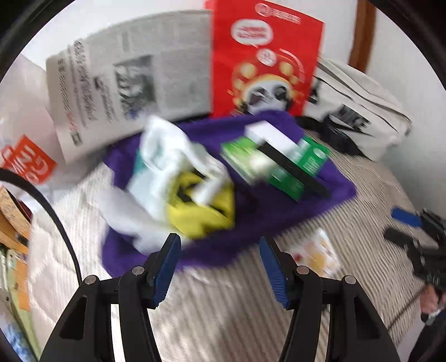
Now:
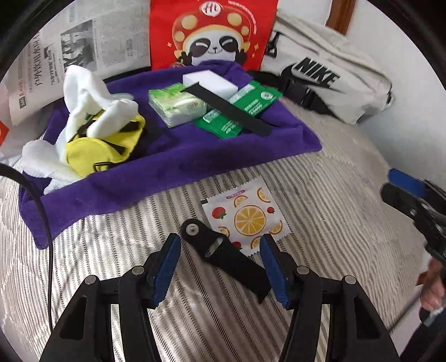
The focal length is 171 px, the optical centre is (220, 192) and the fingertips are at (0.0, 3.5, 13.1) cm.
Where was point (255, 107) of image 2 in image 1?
[311, 165]
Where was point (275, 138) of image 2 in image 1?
[333, 199]
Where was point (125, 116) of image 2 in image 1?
[223, 182]
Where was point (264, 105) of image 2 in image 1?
[320, 164]
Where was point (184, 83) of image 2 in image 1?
[250, 137]
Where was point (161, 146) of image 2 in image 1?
[247, 207]
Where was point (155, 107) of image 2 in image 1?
[233, 164]
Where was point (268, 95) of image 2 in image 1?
[320, 153]
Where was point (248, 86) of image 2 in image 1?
[303, 142]
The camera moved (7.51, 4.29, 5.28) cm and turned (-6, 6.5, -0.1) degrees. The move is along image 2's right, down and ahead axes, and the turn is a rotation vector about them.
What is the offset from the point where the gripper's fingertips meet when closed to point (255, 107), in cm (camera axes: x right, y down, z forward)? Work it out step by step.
Match in image 1: (311, 165)
Lens distortion: too large to triangulate
Estimated depth ~ 20.2 cm
Right of the camera ~ 4.6 cm
Down from the camera ~ -11.3 cm
From the fingertips = (right, down, depth) - fingertips = (4.6, -11.3, 20.2) - (0.0, 3.5, 13.1) = (4.6, -14.8, 7.1) cm
Is that point where the fingertips would close? no
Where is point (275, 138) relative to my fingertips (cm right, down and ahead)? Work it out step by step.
Match in image 1: (333, 199)
Lens distortion: too large to triangulate
Estimated depth ~ 16.4 cm
Right of the camera ~ 5.7 cm
Down from the camera ~ -5.6 cm
From the fingertips = (right, down, depth) - fingertips = (5.7, -5.6, 16.4) - (0.0, 3.5, 13.1) = (5.7, -9.1, 3.3) cm
Is that point where the fingertips would close? no
